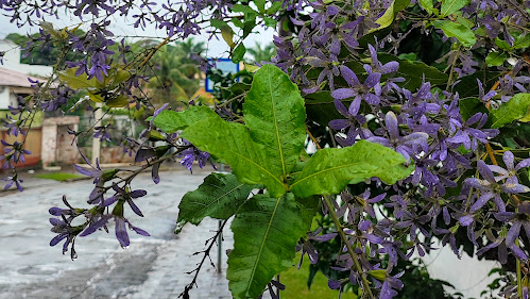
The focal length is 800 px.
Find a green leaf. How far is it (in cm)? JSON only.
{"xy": [348, 168], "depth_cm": 89.0}
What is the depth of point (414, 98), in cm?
92.6
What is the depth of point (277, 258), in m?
0.895
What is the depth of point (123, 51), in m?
1.094
